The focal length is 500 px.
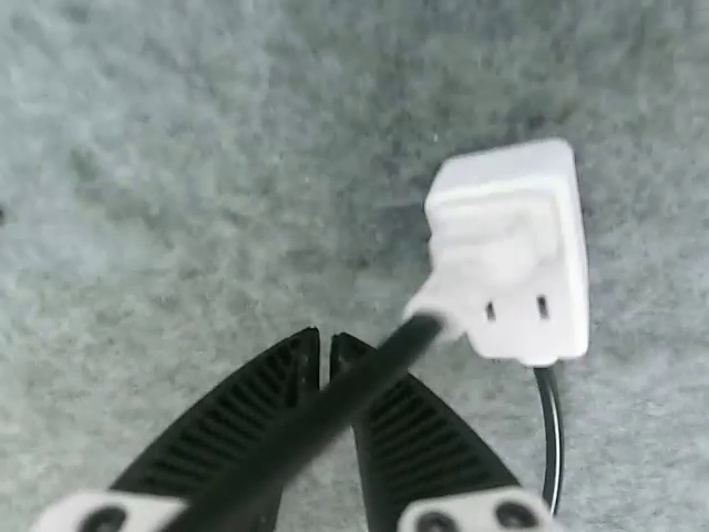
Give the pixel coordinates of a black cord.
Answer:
(334,405)

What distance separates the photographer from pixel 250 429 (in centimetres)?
9.3

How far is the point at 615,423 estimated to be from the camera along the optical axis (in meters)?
0.162

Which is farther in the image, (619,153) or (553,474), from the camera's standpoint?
(553,474)

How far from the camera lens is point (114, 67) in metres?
0.116

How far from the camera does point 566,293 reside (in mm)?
108

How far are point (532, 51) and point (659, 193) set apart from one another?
0.048m

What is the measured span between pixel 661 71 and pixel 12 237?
17.1 cm

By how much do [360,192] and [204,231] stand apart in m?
0.044

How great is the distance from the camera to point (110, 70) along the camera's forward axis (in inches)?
4.60

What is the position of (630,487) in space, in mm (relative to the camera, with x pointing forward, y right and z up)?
(176, 93, -78)

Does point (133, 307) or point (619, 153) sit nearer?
point (619, 153)

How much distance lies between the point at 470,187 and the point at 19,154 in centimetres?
11.4

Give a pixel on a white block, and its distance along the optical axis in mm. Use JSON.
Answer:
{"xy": [515, 212], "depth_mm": 100}

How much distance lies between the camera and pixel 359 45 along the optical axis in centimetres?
11.2

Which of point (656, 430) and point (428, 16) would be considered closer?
point (428, 16)

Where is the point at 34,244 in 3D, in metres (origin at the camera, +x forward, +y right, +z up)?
(0.141, -0.093, 0.006)

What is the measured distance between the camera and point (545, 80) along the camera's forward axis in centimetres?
11.3

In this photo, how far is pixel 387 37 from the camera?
111 millimetres
